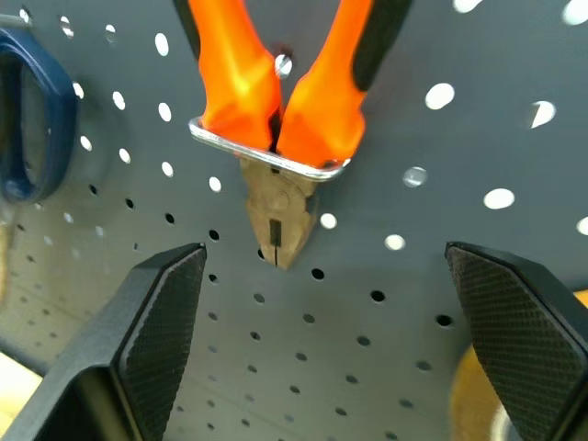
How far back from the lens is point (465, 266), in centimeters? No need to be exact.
9 cm

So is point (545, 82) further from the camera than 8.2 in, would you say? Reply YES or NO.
NO

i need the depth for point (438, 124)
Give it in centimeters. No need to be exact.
10 cm

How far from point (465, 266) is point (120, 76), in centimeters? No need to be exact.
13 cm

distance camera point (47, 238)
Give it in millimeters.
200 mm

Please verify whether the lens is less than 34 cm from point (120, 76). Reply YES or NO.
YES

